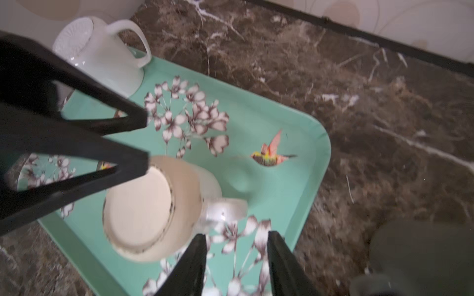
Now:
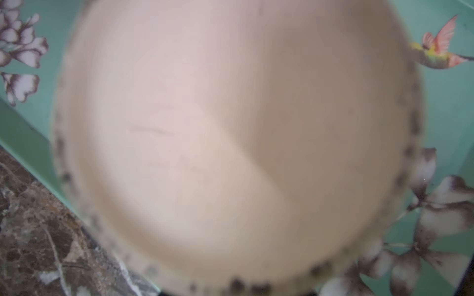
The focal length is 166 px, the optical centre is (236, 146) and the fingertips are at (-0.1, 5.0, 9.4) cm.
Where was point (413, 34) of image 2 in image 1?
[256, 146]
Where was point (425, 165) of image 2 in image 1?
[264, 231]
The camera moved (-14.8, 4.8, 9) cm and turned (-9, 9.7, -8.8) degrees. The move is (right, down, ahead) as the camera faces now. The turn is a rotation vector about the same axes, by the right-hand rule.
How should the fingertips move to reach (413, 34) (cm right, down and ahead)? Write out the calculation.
Match in image 1: (256, 146)
Lens distortion: small
Corrected for the turn = (256, 146) rotated by (9, -9.7, 8.8) degrees = (230, 121)
Disparity in x = 230 - 413 = -183 px
Pixels from centre = 230 - 236 = -6 px
Depth = (focal length * move right - pixels from centre * move ahead) / disparity = (166 * (-14.8) - (-6) * 9) / (-183) = (-2456.8 - (-54)) / (-183) = -2402.8 / (-183) = 13.1 cm
Right of the camera ~ 14.0 cm
Down from the camera ~ -8.3 cm
Offset = (right, down, depth) - fingertips = (14.0, -8.3, 13.1) - (-0.1, 5.0, 9.4) = (14.1, -13.3, 3.7) cm
Would the fingertips close on that exact spot? no
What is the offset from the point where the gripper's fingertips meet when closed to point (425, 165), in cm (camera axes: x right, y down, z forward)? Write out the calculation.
Match in image 1: (264, 231)
Lens distortion: small
Corrected for the turn = (264, 231) rotated by (9, -9.7, 8.8) degrees = (224, 201)
Disparity in x = 224 - 425 = -201 px
Pixels from centre = 224 - 236 = -12 px
Depth = (focal length * move right - pixels from centre * move ahead) / disparity = (166 * (-14.8) - (-12) * 9) / (-201) = (-2456.8 - (-108)) / (-201) = -2348.8 / (-201) = 11.7 cm
Right of the camera = (x - centre x) * depth / focal length = (425 - 236) * 11.7 / 166 = 13.3 cm
Down from the camera = (y - centre y) * depth / focal length = (165 - 146) * 11.7 / 166 = 1.3 cm
Offset = (right, down, depth) - fingertips = (13.3, 1.3, 11.7) - (-0.1, 5.0, 9.4) = (13.4, -3.7, 2.3) cm
Would the fingertips close on that exact spot? no
